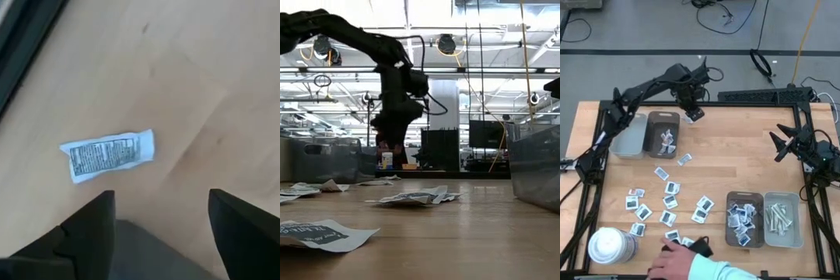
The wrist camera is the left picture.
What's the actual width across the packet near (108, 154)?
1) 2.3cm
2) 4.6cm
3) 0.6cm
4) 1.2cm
1
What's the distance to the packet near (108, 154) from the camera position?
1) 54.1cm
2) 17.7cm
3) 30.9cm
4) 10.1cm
2
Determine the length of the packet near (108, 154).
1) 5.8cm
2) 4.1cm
1
